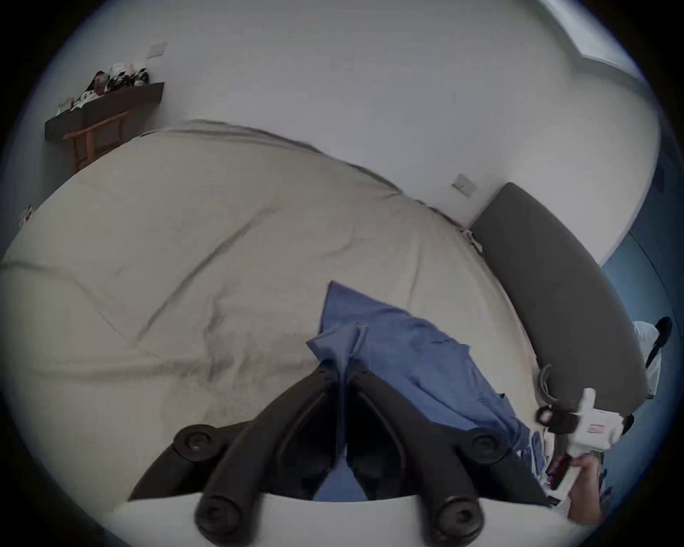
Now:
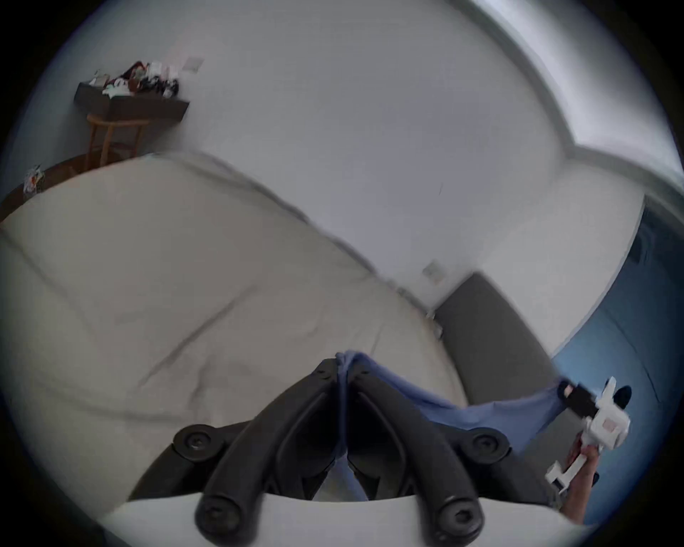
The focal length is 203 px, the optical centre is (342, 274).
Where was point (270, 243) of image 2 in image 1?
[282, 171]
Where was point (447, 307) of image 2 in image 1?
[484, 222]
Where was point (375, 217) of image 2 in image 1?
[389, 133]
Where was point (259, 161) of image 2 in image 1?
[252, 106]
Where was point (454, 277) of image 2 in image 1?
[485, 189]
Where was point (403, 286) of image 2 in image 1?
[433, 203]
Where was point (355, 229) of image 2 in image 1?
[371, 149]
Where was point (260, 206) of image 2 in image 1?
[264, 145]
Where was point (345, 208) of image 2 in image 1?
[354, 129]
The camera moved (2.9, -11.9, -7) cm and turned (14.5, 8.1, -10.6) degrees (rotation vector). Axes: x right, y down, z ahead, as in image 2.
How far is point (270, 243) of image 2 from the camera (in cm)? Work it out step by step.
Same point in image 1: (282, 171)
Lens distortion: too large to triangulate
Depth ≈ 75.7 cm
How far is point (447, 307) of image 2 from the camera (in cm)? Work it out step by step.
Same point in image 1: (484, 222)
Lens distortion: too large to triangulate
Depth ≈ 132.2 cm
